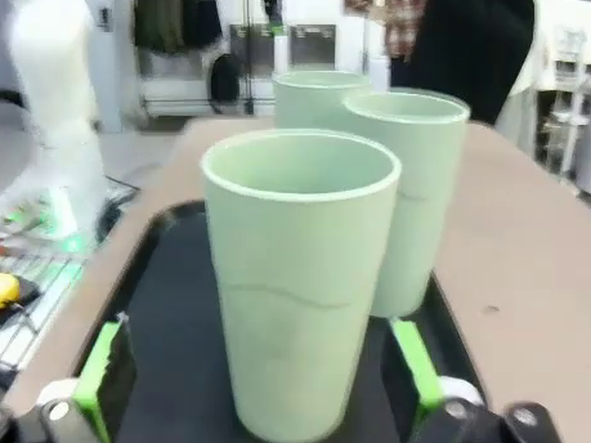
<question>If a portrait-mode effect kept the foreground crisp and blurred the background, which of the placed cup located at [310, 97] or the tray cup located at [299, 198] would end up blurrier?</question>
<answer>the placed cup</answer>
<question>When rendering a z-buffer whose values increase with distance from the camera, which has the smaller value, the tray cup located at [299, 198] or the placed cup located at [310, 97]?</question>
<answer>the tray cup</answer>
